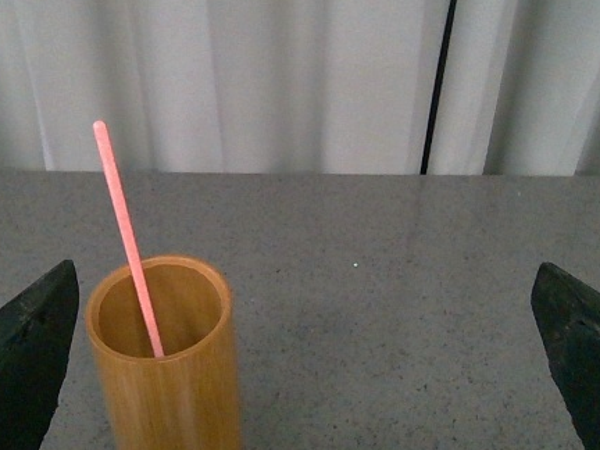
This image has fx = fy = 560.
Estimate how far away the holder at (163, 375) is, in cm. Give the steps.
Actual size ≈ 7.3 cm
Opposite edges: (98, 373), (235, 364)
Apparent size = √((235 - 98)² + (373 - 364)²) = 137 px
Distance = focal length × actual size / apparent size = 560 × 7.3 / 137 = 29.8 cm
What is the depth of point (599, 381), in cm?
8.2
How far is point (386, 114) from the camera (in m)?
0.611
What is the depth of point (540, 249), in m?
0.532
